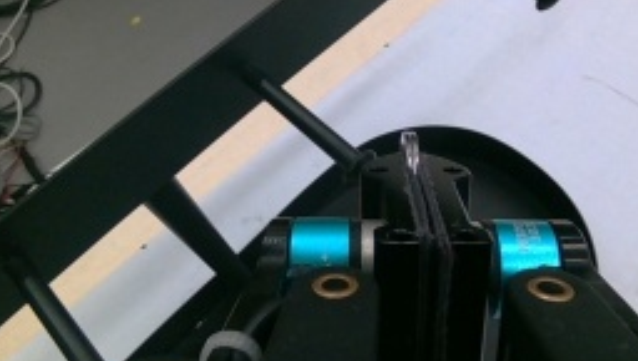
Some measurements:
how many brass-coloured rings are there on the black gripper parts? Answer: two
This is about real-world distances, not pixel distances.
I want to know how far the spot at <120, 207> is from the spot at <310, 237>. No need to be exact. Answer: 6cm
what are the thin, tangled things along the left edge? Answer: cables
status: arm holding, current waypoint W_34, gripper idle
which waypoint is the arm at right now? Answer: the arm is at waypoint W_34.
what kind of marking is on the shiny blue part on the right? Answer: it has small, pale printed lettering on it.
